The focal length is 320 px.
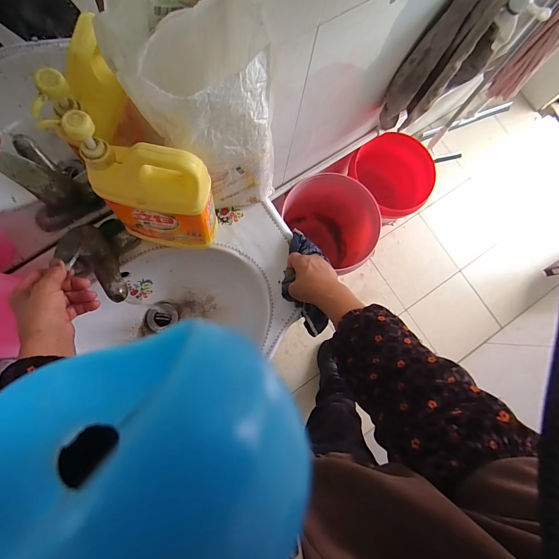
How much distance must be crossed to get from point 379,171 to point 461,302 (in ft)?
2.156

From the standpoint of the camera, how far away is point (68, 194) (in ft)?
1.677

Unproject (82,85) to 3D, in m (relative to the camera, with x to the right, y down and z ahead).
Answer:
(-0.241, -0.238, 0.386)

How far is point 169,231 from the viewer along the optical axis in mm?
482

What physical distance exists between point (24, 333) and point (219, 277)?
332 millimetres

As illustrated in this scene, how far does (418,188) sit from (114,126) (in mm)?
1049

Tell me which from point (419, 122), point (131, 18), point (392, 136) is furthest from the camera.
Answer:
point (419, 122)

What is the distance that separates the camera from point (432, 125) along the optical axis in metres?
1.484

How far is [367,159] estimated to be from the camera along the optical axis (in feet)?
4.202

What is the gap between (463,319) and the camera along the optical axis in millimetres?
1364

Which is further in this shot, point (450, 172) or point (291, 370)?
point (450, 172)

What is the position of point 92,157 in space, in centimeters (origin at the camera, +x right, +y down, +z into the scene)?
(-21.8, -14.3, 36.8)

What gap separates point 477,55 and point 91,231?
0.884 m

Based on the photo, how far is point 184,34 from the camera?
335 mm

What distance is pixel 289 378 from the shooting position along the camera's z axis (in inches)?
48.47

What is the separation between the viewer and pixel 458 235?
1.552 meters

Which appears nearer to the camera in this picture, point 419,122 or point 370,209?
point 370,209

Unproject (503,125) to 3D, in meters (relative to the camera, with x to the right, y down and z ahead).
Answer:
(1.074, -0.738, 1.532)

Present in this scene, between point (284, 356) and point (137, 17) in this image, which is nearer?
point (137, 17)

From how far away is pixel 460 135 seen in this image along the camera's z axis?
4.818ft

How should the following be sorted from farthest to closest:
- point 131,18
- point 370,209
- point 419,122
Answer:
1. point 419,122
2. point 370,209
3. point 131,18

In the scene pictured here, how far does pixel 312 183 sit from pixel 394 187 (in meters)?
0.421

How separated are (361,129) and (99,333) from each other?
3.023 feet
